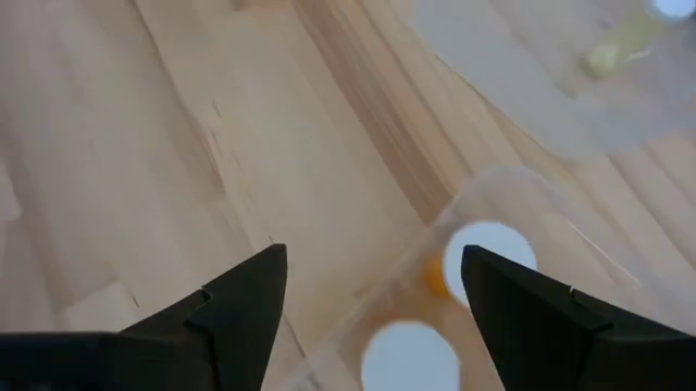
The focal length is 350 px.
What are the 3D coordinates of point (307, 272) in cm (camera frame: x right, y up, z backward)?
(-2.7, -5.0, -24.0)

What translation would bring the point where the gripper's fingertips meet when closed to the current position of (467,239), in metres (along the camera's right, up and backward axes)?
(0.048, -0.002, -0.063)

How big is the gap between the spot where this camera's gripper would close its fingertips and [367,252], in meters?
0.134

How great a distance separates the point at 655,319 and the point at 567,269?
2.46 inches

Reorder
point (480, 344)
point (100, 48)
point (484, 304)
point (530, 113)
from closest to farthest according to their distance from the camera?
point (484, 304)
point (480, 344)
point (530, 113)
point (100, 48)

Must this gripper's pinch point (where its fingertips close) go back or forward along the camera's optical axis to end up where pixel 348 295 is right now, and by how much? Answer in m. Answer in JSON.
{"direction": "forward", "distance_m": 0.126}

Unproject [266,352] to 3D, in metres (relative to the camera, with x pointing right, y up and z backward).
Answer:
(-0.020, -0.039, -0.088)

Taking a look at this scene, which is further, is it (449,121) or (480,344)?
(449,121)

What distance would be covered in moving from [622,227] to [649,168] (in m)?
0.050

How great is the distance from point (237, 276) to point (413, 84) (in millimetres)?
231

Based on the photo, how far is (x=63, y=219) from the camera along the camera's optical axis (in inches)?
9.90

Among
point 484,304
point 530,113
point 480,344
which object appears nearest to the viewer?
point 484,304

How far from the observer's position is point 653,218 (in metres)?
0.245

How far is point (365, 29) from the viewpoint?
28.4cm

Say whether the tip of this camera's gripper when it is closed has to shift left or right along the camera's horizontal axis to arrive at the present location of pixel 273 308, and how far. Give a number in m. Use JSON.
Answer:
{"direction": "left", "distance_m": 0.029}

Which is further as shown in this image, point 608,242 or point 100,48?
point 100,48

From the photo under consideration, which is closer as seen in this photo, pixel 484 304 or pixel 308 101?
pixel 484 304

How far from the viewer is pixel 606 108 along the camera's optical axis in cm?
26.4

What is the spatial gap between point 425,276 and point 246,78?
0.656 ft

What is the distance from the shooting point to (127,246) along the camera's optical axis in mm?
246

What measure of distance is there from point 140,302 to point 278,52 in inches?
8.24

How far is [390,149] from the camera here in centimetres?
25.9

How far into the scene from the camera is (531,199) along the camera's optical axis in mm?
249

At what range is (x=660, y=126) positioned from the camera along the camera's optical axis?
10.22 inches

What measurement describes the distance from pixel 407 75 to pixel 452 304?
17.2cm

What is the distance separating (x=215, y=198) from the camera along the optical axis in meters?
0.253

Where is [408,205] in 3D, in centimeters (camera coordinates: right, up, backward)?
(4.3, -0.6, -24.9)
